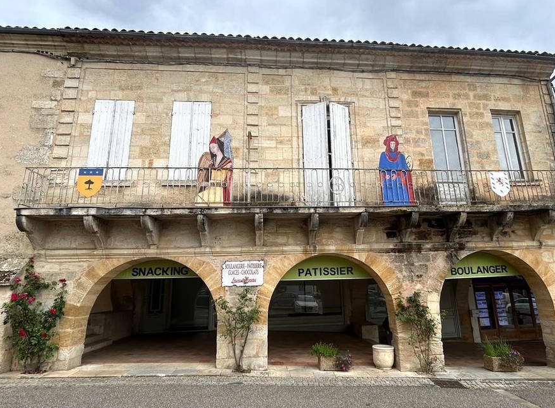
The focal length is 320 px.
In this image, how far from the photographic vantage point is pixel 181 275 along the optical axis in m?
6.95

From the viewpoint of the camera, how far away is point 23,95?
7.38 meters

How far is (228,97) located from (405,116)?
4.31 meters

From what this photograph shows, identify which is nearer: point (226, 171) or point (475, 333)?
point (226, 171)

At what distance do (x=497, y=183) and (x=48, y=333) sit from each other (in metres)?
9.66

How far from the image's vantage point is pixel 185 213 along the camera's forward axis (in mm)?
6143

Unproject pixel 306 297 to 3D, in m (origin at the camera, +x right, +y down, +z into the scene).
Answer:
(1.13, 3.61, 12.31)

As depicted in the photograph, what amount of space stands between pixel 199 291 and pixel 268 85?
27.1 ft

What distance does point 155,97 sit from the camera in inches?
299

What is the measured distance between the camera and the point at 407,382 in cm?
567

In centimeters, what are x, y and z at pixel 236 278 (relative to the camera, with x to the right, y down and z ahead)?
(-82, 150, 645)

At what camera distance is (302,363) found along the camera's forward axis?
6860 millimetres

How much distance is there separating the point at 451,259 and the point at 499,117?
13.6ft

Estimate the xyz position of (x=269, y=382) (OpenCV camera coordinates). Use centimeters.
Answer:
(-13, 310, 557)

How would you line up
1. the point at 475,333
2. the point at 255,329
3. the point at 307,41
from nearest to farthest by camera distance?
the point at 255,329, the point at 307,41, the point at 475,333

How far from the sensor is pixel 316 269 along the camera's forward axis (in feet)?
23.0

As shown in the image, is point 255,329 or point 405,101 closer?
point 255,329

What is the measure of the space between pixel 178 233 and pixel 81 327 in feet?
8.67

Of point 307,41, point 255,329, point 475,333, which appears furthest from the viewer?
point 475,333

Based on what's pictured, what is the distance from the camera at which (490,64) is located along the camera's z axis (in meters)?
8.05

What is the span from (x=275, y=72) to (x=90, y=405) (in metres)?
7.35

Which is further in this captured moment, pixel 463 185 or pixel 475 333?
pixel 475 333

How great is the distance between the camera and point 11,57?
7.58 meters
